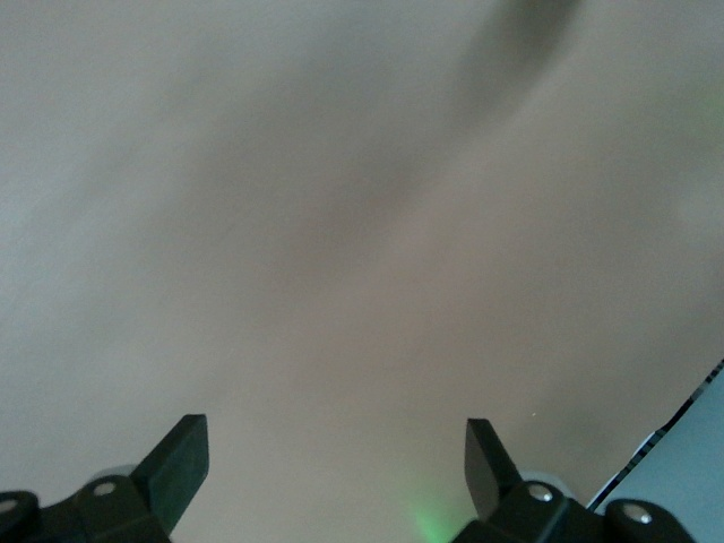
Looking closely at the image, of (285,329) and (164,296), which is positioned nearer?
(164,296)

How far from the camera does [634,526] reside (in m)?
0.09

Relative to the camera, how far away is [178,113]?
0.30 meters

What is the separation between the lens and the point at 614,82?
45.5cm

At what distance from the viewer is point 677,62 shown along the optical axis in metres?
0.48

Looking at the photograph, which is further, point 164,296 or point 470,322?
point 470,322

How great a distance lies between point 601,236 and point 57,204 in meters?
0.54

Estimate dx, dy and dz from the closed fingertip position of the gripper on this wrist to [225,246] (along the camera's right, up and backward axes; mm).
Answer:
(-100, 86, -182)

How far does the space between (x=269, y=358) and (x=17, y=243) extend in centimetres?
20.3

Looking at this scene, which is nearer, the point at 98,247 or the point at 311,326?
the point at 98,247

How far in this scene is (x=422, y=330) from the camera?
0.45 m

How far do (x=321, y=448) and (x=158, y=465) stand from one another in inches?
14.03

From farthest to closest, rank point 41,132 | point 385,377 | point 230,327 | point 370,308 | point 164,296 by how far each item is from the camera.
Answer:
point 385,377
point 370,308
point 230,327
point 164,296
point 41,132

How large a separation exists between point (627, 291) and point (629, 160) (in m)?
0.17

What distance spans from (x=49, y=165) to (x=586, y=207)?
0.50 metres

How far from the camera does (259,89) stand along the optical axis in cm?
32.1

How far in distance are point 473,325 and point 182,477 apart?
391mm

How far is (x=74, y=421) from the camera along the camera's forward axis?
1.121ft

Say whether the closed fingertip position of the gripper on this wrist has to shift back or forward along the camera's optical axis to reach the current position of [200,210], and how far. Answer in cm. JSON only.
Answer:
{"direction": "forward", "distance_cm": 16.7}

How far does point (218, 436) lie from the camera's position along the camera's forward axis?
39.6 cm

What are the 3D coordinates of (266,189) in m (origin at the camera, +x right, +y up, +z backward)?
(-0.078, 0.068, -0.345)

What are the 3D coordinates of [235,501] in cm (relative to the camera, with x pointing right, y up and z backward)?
(-12.7, -22.1, -42.6)

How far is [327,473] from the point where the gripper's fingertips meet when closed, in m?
0.33

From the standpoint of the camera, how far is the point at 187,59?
0.30m

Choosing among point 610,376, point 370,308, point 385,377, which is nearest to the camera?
point 370,308

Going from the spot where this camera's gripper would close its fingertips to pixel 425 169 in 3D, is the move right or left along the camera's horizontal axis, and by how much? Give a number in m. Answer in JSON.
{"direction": "right", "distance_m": 0.065}

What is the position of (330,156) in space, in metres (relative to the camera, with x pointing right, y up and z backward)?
(-0.028, 0.098, -0.358)
